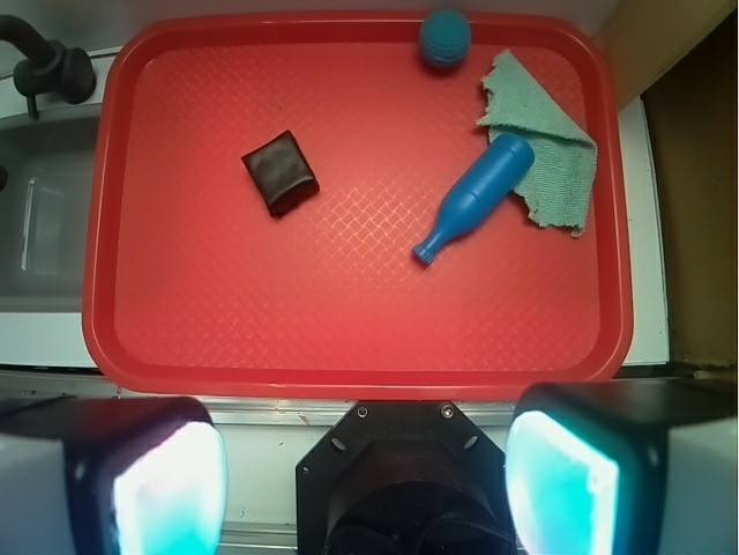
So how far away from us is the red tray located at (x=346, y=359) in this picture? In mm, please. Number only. 304
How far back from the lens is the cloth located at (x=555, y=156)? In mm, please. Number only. 305
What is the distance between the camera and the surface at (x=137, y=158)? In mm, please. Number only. 321
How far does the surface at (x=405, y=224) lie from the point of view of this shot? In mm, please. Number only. 314
